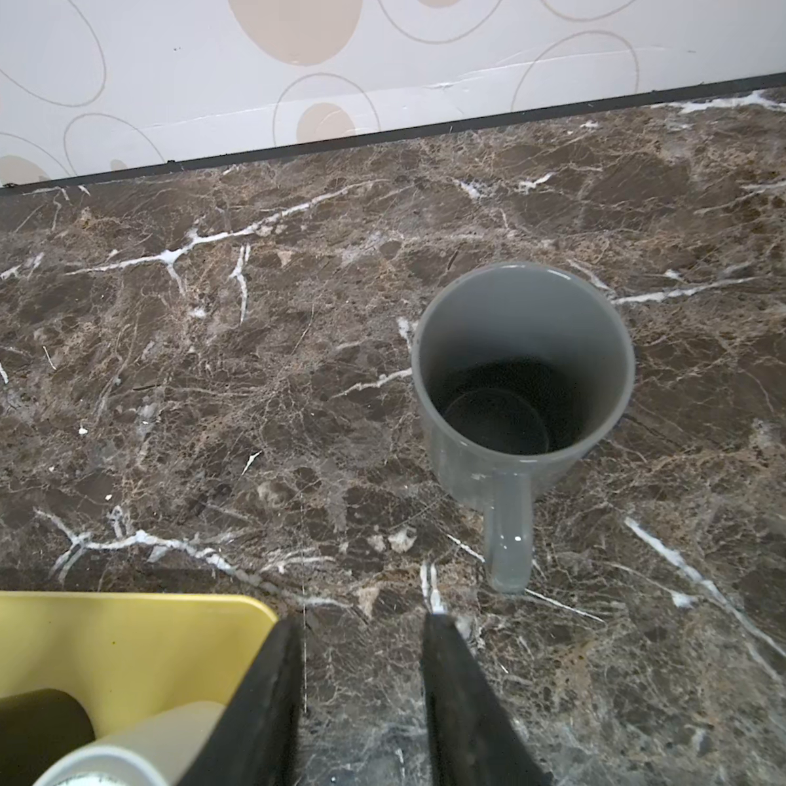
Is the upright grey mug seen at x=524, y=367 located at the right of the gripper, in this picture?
Yes.

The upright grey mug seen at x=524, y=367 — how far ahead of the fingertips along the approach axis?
Approximately 15.8 cm.

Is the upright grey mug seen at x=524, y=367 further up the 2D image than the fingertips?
Yes.

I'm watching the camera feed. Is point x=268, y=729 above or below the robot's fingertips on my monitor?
Below.

